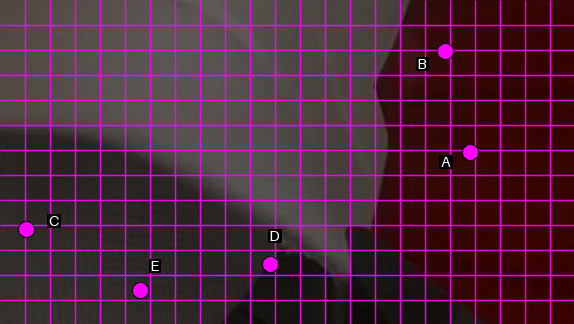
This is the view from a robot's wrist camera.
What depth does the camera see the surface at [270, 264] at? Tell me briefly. About 0.093 m.
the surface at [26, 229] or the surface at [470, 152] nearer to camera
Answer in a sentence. The nearer one is the surface at [26, 229].
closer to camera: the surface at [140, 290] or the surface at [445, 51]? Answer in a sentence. It looks like the surface at [140, 290] is nearer.
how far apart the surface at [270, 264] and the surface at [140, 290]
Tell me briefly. Straight line: 0.057 m.
